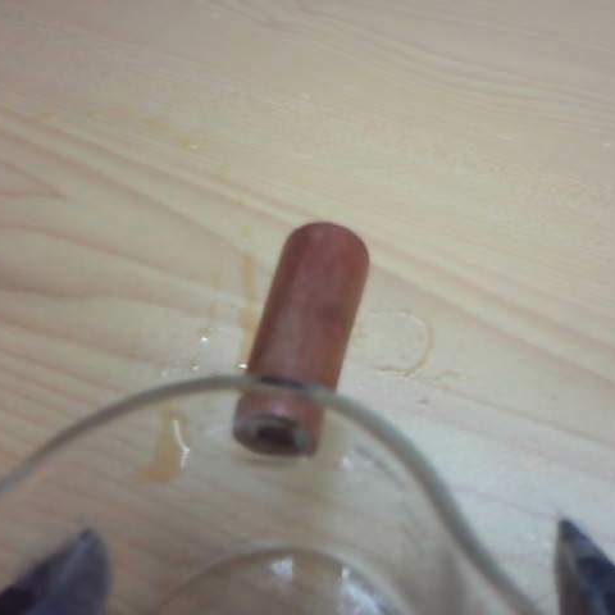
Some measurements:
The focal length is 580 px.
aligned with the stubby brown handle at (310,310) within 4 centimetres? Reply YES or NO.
YES
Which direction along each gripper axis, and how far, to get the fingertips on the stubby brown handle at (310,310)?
left: 0.4 centimetres, up: 2.6 centimetres and forward: 2.7 centimetres
